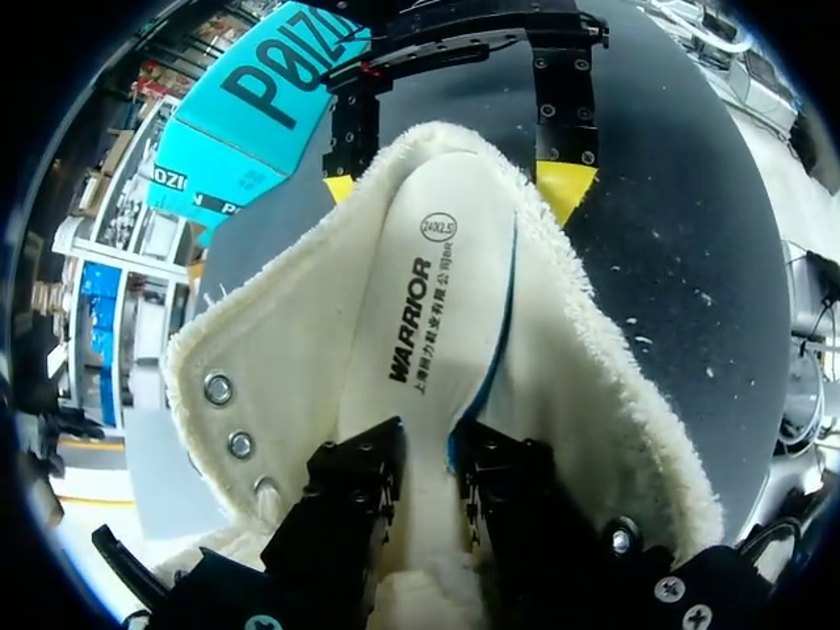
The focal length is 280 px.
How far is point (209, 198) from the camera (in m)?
0.265
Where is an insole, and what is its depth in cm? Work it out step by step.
Pixel: (433, 315)
Edge pixels: (352, 346), (491, 374)
Size in the image = √((491 − 352)² + (374 − 346)²) = 142 px
Physical size ≈ 5.5 cm
Distance = focal length × physical size / size in the image = 280 × 5.5 / 142 = 10.8 cm
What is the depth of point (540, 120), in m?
0.073
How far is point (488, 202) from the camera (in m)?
0.096
